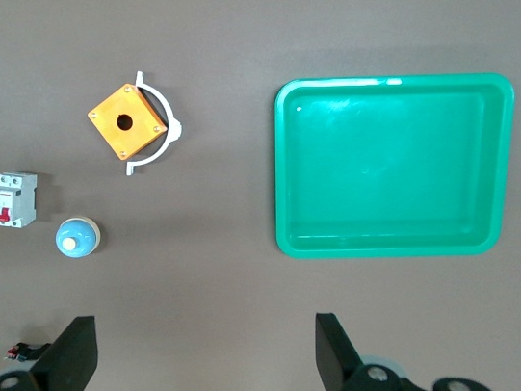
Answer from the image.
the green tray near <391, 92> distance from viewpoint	53.4 centimetres
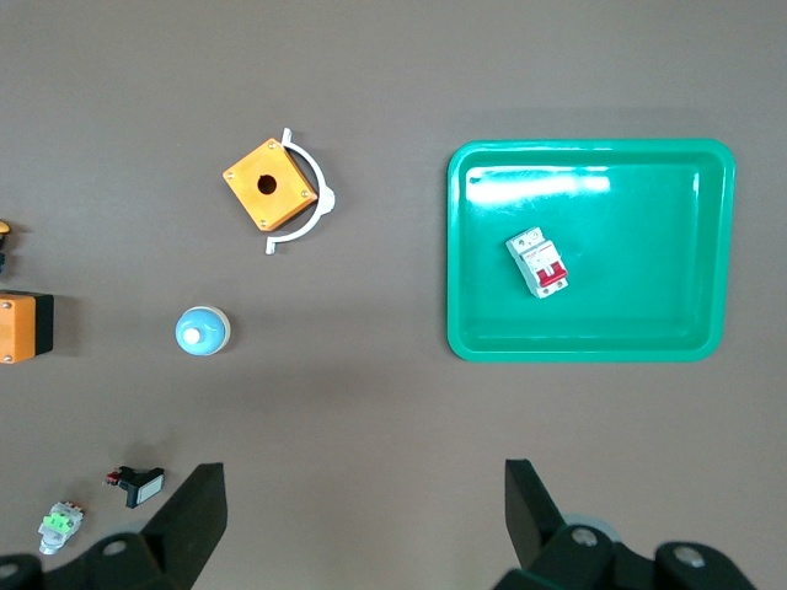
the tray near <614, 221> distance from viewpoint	58.2 centimetres
